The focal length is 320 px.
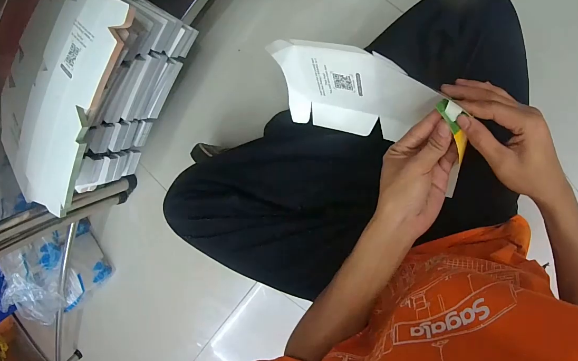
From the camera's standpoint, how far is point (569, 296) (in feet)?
0.79

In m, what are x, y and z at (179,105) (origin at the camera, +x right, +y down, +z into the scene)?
(-0.247, -0.163, 0.673)

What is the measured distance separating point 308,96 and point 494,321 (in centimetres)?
39.5

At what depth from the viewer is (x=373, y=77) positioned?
0.39 m

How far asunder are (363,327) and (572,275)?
245 millimetres

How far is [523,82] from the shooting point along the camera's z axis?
1.102 feet

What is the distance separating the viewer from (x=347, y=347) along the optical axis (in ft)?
1.05

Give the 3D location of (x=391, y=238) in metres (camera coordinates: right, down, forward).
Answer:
(0.100, 0.057, 0.304)

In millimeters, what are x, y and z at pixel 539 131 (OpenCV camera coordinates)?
(208, -46, 211)

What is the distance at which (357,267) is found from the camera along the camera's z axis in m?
0.32

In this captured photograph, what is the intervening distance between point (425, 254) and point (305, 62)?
30.7 cm

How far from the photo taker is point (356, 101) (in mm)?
446

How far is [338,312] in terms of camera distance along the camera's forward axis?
0.33m

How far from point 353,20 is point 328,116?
0.21 m

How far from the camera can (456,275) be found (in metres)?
0.26

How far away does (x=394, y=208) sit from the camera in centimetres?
29.5
